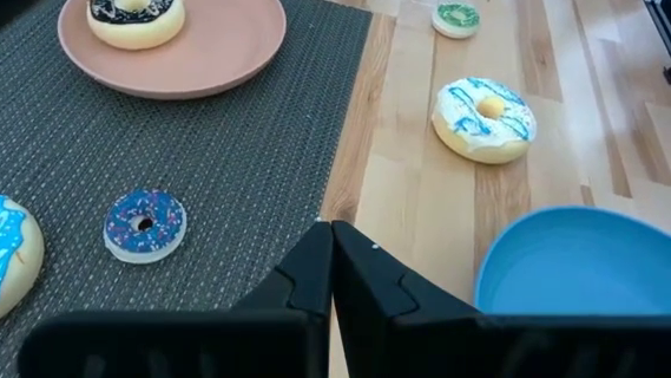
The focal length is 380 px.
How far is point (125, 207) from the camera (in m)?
0.240
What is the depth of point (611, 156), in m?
0.337
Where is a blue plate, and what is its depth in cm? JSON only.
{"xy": [580, 260], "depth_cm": 26.3}
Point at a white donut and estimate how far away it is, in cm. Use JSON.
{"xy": [482, 118], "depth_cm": 30.2}
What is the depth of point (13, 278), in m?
0.202
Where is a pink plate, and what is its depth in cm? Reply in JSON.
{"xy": [223, 46], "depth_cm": 35.2}
